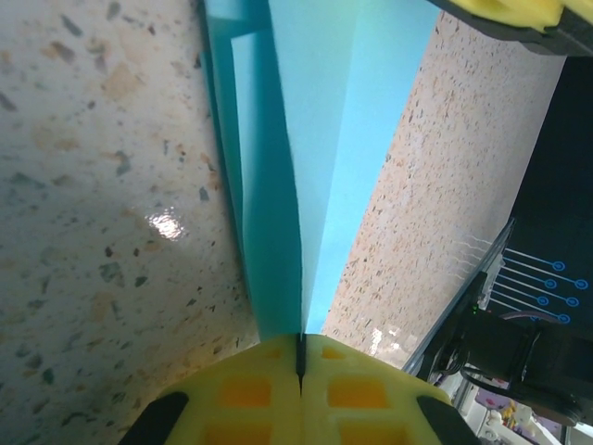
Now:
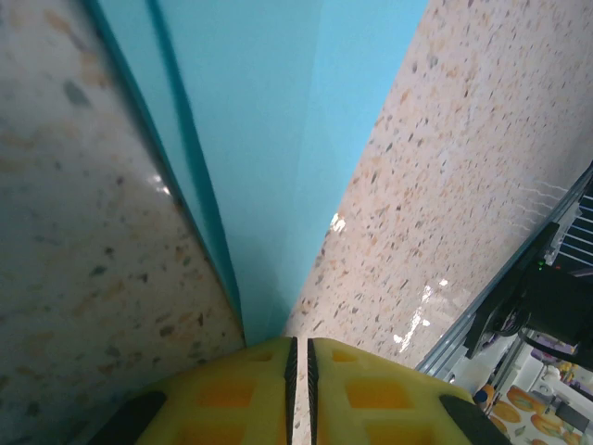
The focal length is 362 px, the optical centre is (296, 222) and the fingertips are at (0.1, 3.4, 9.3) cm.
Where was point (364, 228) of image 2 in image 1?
[342, 275]
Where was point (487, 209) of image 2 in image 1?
[428, 260]
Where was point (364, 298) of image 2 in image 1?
[340, 333]
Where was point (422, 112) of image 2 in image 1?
[381, 191]
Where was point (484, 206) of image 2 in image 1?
[426, 258]
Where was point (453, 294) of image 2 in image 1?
[405, 334]
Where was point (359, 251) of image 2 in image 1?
[338, 293]
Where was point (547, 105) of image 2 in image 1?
[467, 179]
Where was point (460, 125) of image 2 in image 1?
[406, 198]
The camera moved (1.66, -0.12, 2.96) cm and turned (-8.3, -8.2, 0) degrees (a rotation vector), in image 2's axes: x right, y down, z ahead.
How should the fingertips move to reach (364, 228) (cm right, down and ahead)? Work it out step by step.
Same point in image 1: (342, 275)
Lens distortion: small
Without the rotation = (342, 275) rotated by (8.3, 8.2, 0) degrees = (395, 223)
Disparity in x = 395 - 364 = 31 px
Pixels from centre = 395 - 296 = 99 px
Depth = (focal length * move right - pixels from centre * move ahead) / disparity = (362 * 1.66 - 99 * 2.96) / 31 = (600.92 - 293.04) / 31 = 307.88 / 31 = 9.9 cm
Right of the camera = (x - centre x) * depth / focal length = (364 - 296) * 9.9 / 362 = 1.9 cm
Down from the camera = (y - centre y) * depth / focal length = (228 - 222) * 9.9 / 362 = 0.2 cm
Offset = (right, down, depth) - fingertips = (1.9, 0.2, 9.9) - (0.1, 3.4, 9.3) = (1.8, -3.2, 0.6) cm
Between the fingers? no
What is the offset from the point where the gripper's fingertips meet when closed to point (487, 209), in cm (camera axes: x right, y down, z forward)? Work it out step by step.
Same point in image 1: (428, 260)
Lens distortion: small
Without the rotation = (428, 260) rotated by (8.3, 8.2, 0) degrees = (490, 208)
Disparity in x = 490 - 487 = 3 px, too small to triangulate
Estimated depth ~ 18.8 cm
Right of the camera = (x - centre x) * depth / focal length = (487 - 296) * 18.8 / 362 = 9.9 cm
Down from the camera = (y - centre y) * depth / focal length = (209 - 222) * 18.8 / 362 = -0.7 cm
Offset = (right, down, depth) - fingertips = (9.9, -0.7, 18.8) - (0.1, 3.4, 9.3) = (9.8, -4.1, 9.5) cm
Between the fingers? no
